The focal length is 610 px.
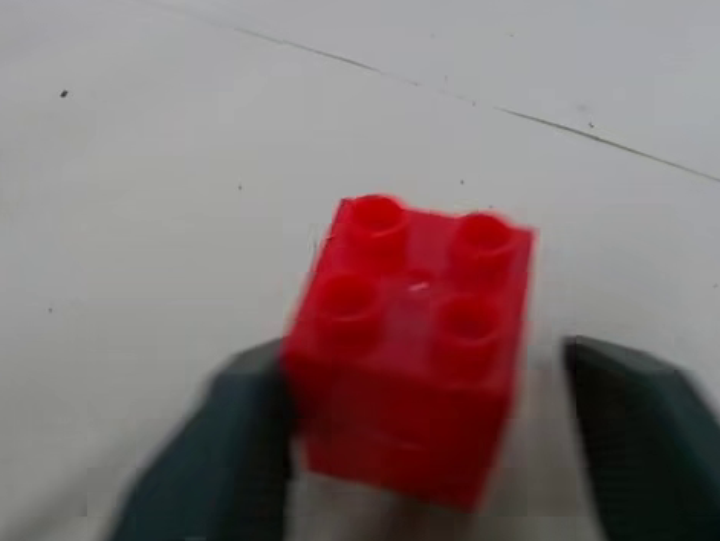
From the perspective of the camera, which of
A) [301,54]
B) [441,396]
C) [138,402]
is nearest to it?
[441,396]

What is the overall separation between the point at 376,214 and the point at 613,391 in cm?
4.3

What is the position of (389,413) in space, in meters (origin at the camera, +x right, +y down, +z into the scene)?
(0.004, 0.020, 0.084)

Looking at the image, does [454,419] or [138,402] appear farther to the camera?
[138,402]

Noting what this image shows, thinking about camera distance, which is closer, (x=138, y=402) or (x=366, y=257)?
(x=366, y=257)

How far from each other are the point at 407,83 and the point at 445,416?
135 mm

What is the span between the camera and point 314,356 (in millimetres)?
81

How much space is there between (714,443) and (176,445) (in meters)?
0.061

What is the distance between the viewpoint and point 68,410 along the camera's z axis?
0.375 feet

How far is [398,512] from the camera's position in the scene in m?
0.098

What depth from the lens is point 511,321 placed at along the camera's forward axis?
83mm

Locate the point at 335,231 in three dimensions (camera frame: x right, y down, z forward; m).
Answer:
(-0.004, -0.006, 0.095)

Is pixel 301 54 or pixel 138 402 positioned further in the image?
pixel 301 54

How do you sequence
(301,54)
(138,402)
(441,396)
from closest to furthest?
(441,396)
(138,402)
(301,54)

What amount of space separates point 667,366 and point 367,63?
148mm

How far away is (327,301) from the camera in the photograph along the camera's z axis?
0.083 metres

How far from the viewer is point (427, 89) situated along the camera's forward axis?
189 millimetres

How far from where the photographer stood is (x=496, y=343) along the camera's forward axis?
7.9 cm

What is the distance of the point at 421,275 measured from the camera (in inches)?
3.52

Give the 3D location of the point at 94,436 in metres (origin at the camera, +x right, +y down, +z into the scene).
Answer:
(-0.049, 0.031, 0.111)

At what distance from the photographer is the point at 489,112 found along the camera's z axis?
181mm

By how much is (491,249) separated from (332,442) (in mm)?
38

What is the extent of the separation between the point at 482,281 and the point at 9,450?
9.0 cm
